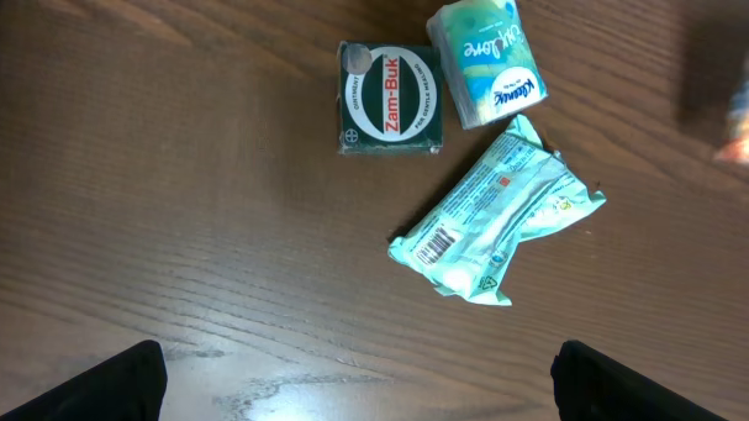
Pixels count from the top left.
Looking down the gripper's axis, the fingertips are behind the green packet seen at (520, 198) by 6 inches.
Measured left/right from the fingertips, the green packet seen at (520, 198) sits 4 inches right.
In the wrist camera frame, the gripper points at the small box seen at (391, 73) by going up.
The lateral move that lines the hand up with the barcode is 2 inches right.
Along the tool axis, the barcode sits beyond the tool tip by 6 inches.
